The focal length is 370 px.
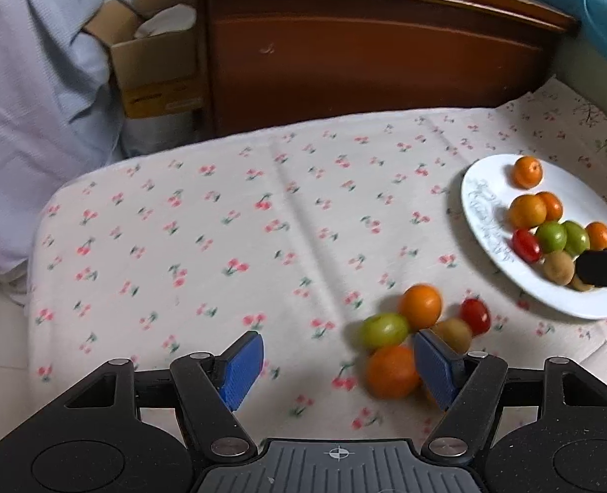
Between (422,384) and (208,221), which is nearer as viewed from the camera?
(422,384)

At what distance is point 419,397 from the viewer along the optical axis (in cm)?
20.5

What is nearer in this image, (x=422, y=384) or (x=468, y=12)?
(x=422, y=384)

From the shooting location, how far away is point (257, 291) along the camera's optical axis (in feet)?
0.829

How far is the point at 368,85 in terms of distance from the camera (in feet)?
1.351

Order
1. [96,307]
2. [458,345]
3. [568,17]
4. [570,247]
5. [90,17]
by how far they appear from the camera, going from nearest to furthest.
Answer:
[458,345] → [96,307] → [570,247] → [568,17] → [90,17]

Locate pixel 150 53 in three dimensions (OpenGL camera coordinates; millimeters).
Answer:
(-222, 270, -444)

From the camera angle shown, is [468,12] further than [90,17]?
No

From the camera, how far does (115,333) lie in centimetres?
22.4

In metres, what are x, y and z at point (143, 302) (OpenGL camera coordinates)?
(-0.112, -0.038, -0.241)

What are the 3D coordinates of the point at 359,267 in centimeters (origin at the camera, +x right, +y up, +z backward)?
(4.0, -1.5, -26.7)

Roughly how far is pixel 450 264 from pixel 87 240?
0.293 m

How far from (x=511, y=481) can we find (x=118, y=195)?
0.337 metres

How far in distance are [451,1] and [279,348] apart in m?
0.380

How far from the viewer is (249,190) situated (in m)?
0.313

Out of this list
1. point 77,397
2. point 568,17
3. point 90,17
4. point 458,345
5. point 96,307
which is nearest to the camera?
point 77,397

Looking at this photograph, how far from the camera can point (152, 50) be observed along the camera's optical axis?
17.37 inches

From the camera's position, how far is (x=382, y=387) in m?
0.195

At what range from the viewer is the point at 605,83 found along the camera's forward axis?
1.038 ft

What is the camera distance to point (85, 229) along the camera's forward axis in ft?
0.914

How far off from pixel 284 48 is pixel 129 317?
0.306 metres

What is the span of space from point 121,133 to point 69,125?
0.111 meters

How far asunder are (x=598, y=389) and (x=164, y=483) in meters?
0.095
